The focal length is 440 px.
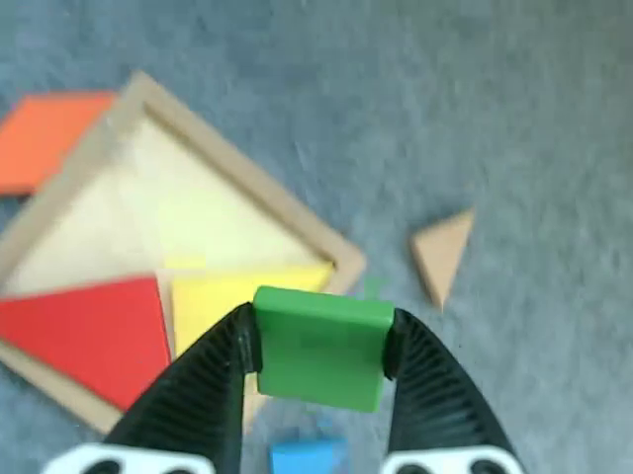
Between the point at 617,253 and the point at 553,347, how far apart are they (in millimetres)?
59

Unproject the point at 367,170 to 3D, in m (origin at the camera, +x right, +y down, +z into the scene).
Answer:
(0.018, -0.031, 0.208)

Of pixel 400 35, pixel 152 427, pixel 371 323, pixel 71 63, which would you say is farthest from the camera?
pixel 400 35

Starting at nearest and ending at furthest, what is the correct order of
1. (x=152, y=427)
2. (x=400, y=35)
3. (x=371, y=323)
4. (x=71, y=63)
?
1. (x=152, y=427)
2. (x=371, y=323)
3. (x=71, y=63)
4. (x=400, y=35)

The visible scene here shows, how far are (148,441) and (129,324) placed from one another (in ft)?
0.372

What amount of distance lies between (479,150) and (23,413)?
0.757 feet

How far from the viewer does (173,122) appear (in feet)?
0.607

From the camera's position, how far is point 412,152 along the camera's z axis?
212 millimetres

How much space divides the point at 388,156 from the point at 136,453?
0.166 m

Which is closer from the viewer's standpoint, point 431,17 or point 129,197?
point 129,197

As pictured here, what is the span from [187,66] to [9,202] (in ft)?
0.303

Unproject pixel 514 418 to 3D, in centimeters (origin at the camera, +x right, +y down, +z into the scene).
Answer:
(8.9, 8.7, 21.5)

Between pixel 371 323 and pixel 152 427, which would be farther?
pixel 371 323

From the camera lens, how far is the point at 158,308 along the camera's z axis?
182mm

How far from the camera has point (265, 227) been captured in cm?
19.4

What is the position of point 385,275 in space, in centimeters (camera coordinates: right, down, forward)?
(2.6, 1.8, 20.8)

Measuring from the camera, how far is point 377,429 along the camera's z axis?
204 millimetres

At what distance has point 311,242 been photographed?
0.641 feet

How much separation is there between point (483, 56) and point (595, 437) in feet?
0.644

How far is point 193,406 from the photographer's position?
0.284 ft

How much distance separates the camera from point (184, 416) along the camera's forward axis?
84 mm

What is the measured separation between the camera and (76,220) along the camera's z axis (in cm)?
18.3
